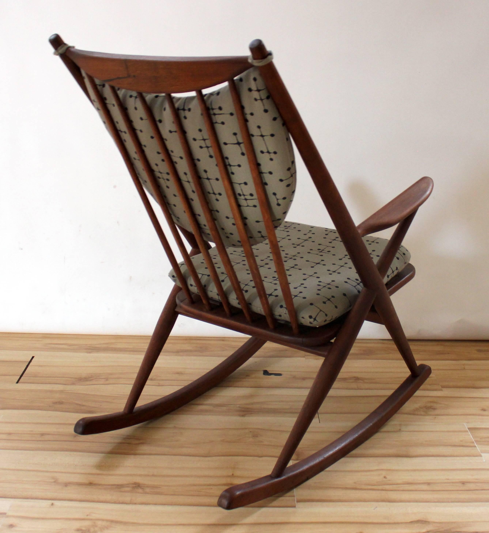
Input: Am I right that the back cushion located at column 205, row 159 is wider than 3 feet? True or false?
Output: false
Input: Next: overall length of the seat cushion located at column 305, row 272. Measure in feet.
Output: around 1.9 feet
Input: How big is the wooden spindle located at column 264, row 207 along its longest side? Measure in feet.
Output: close to 1.7 feet
Input: What's the range from the camera to the back cushion located at column 205, row 159? Measure in feet.
Output: Looks like 5.3 feet.
